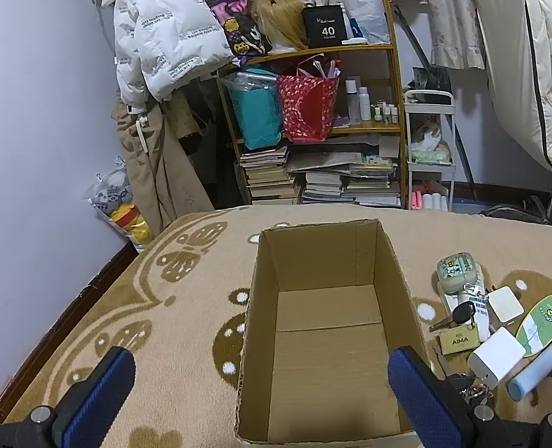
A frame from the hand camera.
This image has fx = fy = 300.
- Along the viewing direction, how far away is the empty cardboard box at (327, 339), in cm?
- Maybe 33.9 cm.
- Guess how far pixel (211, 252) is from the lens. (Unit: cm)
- That's 54.4 cm.
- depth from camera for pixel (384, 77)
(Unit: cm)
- 111.0 cm or so.
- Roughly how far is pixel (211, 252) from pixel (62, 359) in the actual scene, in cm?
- It comes to 33.9 cm.
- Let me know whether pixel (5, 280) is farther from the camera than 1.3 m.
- No
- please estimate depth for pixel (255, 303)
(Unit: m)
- The camera is 0.279 m from pixel (255, 303).
